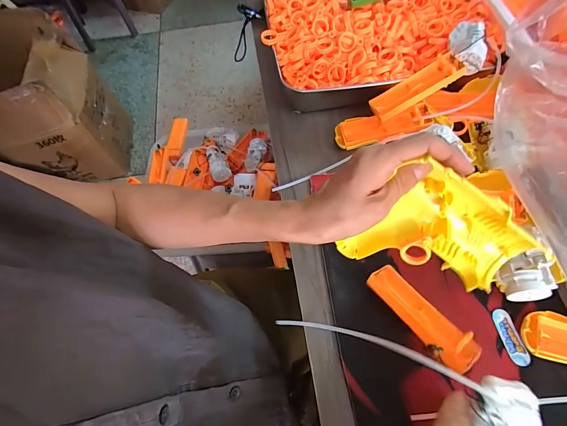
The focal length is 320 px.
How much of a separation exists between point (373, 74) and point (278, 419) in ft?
1.391

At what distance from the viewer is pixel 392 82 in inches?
15.97

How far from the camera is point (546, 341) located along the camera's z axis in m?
0.292

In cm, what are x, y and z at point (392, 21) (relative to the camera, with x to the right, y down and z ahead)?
(14.4, -25.2, 42.0)

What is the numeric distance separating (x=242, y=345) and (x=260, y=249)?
0.808 ft

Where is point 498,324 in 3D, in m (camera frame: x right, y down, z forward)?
(0.215, 0.112, 0.319)

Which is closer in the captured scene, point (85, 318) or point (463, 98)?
point (85, 318)

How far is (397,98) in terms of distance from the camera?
39.7 cm

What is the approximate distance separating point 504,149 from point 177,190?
0.356 meters

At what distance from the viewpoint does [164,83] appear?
4.747 ft

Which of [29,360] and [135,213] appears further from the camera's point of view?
[135,213]

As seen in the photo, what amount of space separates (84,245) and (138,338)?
0.085 metres

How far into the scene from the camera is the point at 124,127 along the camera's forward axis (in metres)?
1.303

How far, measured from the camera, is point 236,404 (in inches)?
12.80

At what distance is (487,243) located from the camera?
273 mm

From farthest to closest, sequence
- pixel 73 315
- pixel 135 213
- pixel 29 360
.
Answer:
pixel 135 213, pixel 73 315, pixel 29 360

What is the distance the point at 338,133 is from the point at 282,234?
0.205m

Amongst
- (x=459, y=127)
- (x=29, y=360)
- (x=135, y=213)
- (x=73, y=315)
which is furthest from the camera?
(x=459, y=127)

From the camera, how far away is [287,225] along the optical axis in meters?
0.264

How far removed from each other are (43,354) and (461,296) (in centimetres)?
36.0

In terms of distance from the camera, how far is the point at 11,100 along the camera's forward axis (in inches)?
34.10

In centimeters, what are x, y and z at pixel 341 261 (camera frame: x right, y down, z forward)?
(6.4, 5.4, 35.2)

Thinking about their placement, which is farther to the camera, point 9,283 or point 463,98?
point 463,98
